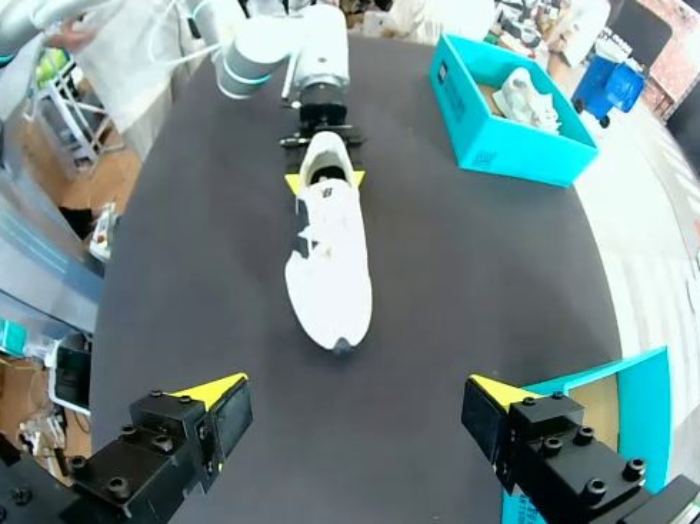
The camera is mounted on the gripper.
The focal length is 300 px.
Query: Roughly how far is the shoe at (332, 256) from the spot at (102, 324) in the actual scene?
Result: 15.9in.
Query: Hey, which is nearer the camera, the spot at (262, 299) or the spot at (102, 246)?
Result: The spot at (262, 299).
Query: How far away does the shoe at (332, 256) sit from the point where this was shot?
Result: 14.1in.
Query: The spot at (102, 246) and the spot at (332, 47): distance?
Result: 38.3in.
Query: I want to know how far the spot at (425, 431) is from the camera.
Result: 13.7in.
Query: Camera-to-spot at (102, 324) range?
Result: 14.3in.
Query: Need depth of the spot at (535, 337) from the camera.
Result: 16.2in.
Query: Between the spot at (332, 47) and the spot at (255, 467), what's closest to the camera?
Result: The spot at (255, 467).
